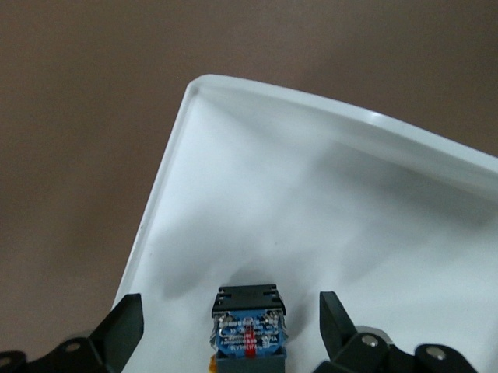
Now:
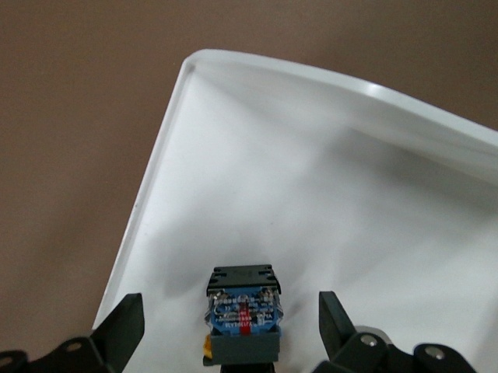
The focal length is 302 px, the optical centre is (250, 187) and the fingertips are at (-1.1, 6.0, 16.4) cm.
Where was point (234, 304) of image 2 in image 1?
[239, 326]
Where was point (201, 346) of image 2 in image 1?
[206, 365]
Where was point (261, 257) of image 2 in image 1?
[265, 276]
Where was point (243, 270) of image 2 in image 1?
[247, 290]
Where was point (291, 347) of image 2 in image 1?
[296, 367]
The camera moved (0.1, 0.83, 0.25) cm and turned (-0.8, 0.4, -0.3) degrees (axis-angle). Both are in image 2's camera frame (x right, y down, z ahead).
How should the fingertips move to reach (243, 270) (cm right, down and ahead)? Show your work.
Match in image 1: (247, 290)
Lens distortion: small, but the shift is too small to rely on once the turn is undone
Depth ≈ 17.1 cm
Right of the camera = (x − centre x) × depth / focal length = (243 − 250) × 17.1 / 302 = -0.4 cm
Down from the camera = (y − centre y) × depth / focal length = (270 − 187) × 17.1 / 302 = 4.7 cm
Offset = (right, down, depth) − fingertips = (-0.4, 4.7, 17.1) − (-1.1, 6.0, 16.4) = (0.7, -1.3, 0.7) cm
Between the fingers? maybe
